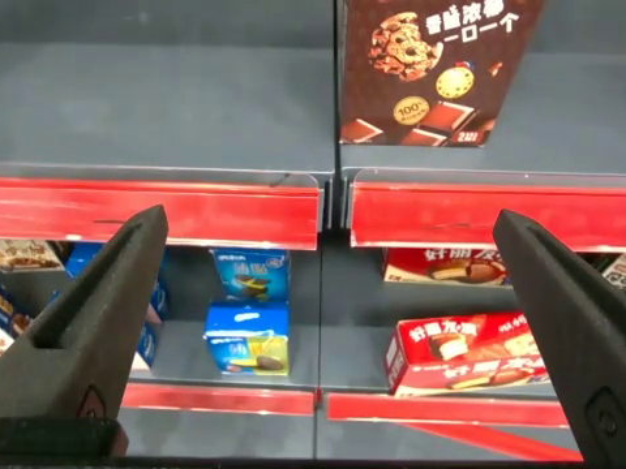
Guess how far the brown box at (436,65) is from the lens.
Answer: about 22.5 cm
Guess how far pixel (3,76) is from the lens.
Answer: about 31.9 cm
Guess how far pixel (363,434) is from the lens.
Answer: about 74.1 cm
